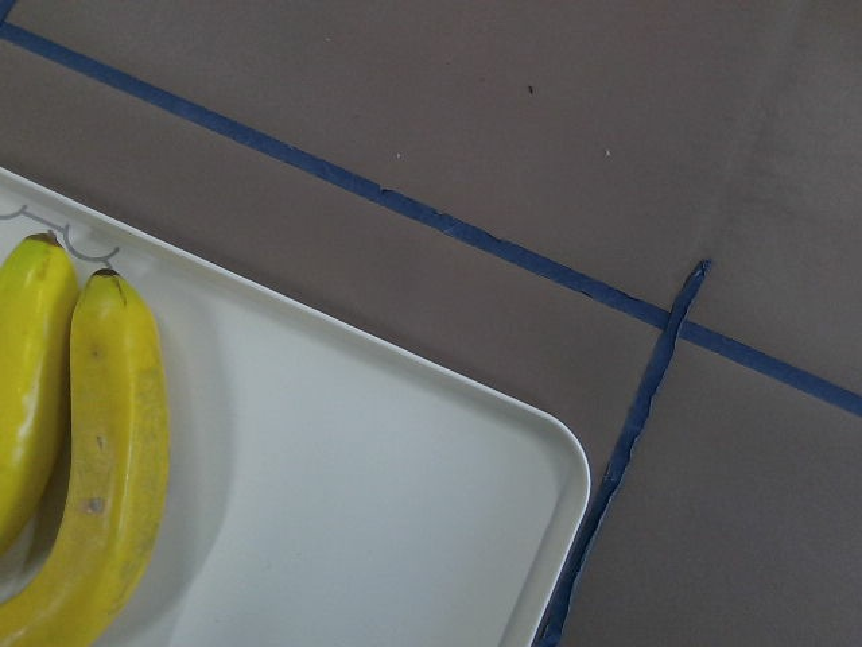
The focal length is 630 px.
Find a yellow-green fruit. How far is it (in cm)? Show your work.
Position in the image: (37, 275)
Endpoints: (39, 233), (39, 503)
Size in the image = 503 - 233 = 270 px
Actual size ~ 12.8 cm
Depth = focal length * actual size / size in the image = 630 * 12.8 / 270 = 29.9 cm
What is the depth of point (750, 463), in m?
0.311
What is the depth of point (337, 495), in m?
0.305
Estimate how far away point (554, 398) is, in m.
0.314
